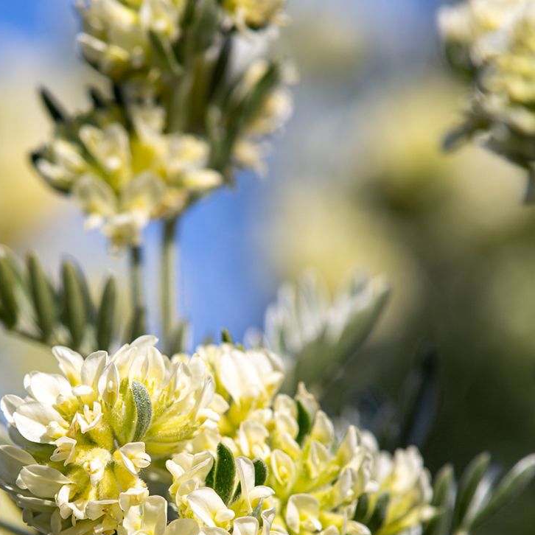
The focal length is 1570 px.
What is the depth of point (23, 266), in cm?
20.2
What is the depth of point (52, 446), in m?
0.15
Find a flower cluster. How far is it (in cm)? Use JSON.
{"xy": [208, 472], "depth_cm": 14.9}
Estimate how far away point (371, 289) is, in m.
0.21
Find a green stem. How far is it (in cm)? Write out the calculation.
Position in the image: (169, 279)
Opposite edges: (166, 347), (172, 217)
Apparent size = sqrt((172 - 166)^2 + (347 - 217)^2) = 130 px
Real size ≈ 1.7 cm
Distance from the camera = focal length * real size / apparent size = 1570 * 1.7 / 130 = 20.5 cm
